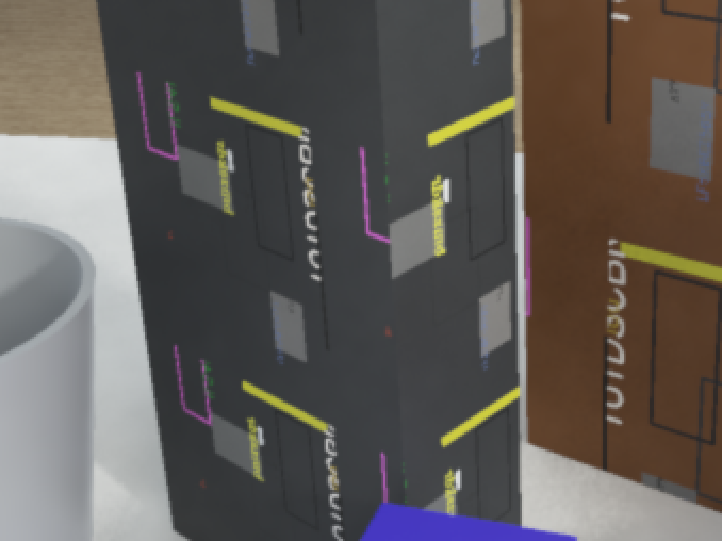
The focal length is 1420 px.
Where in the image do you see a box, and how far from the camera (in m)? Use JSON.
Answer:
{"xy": [701, 62], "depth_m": 0.333}

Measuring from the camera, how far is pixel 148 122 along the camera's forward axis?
0.330 meters

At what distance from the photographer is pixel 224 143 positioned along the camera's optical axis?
12.26 inches

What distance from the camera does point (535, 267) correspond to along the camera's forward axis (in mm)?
391

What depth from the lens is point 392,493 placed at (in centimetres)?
31.5

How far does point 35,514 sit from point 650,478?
0.168 m

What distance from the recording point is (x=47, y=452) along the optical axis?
332mm

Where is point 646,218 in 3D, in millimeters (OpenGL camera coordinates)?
(73, 13, -362)

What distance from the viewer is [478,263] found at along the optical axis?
0.306m

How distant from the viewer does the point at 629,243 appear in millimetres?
368

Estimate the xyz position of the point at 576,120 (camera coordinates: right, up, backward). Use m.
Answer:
(0.055, 0.039, -0.363)

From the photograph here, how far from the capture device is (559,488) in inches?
15.84
